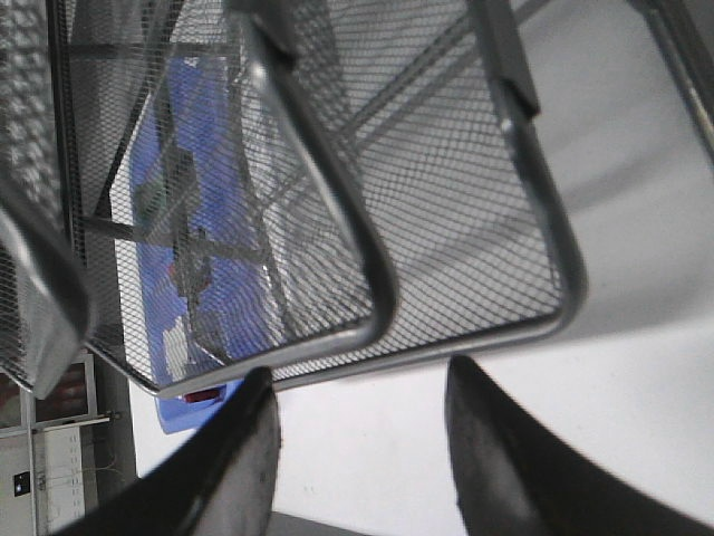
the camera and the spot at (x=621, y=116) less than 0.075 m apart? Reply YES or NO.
NO

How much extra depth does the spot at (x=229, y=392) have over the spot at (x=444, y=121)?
0.175 m

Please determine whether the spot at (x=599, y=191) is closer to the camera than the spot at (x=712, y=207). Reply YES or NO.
NO

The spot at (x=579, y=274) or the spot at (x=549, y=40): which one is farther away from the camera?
The spot at (x=549, y=40)

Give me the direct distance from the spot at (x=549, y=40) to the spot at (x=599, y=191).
0.060 m

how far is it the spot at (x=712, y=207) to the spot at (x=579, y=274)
0.055 m

